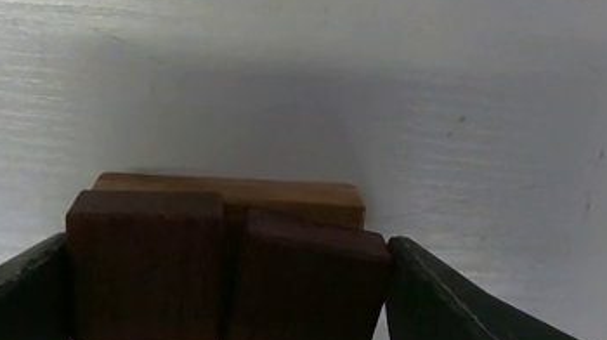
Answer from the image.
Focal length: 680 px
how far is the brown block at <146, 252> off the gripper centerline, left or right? left: 1.5 cm
